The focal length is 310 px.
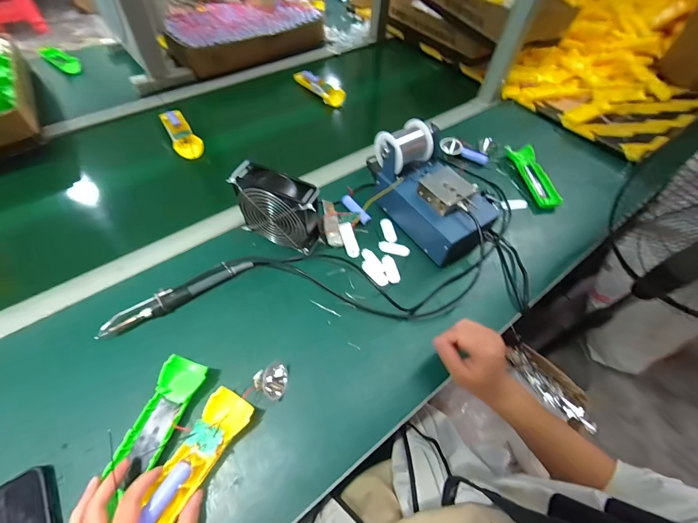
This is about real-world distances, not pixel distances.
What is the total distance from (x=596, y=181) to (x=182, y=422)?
849 millimetres

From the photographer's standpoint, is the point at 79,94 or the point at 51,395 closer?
the point at 51,395

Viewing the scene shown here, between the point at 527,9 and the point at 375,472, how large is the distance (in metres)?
0.852

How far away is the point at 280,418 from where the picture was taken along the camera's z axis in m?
0.378

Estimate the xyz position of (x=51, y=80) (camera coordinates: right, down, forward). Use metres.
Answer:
(-0.761, -0.465, 0.790)

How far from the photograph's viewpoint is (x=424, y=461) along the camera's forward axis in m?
0.410

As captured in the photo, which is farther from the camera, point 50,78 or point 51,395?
point 50,78

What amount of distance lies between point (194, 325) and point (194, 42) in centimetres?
72.5

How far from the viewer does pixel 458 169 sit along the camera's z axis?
0.635 metres

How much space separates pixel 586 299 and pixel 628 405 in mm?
353

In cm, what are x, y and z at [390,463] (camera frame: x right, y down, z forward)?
(5.7, 27.5, 42.0)

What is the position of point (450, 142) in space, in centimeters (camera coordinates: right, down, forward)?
(21.1, -24.8, 64.4)

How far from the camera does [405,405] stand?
1.411 feet

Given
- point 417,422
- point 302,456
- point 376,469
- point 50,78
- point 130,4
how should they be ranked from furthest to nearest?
point 50,78
point 130,4
point 417,422
point 376,469
point 302,456

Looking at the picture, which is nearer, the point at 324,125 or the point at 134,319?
the point at 134,319

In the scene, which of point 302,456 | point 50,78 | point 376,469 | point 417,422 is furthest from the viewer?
point 50,78

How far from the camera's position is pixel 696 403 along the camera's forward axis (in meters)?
0.929

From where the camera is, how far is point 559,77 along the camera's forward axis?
2.621ft

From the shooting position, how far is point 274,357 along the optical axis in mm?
472

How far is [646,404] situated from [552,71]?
1047 millimetres

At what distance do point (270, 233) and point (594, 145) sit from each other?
0.718 meters

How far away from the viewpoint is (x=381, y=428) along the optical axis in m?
0.436

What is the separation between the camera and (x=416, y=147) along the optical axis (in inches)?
19.44
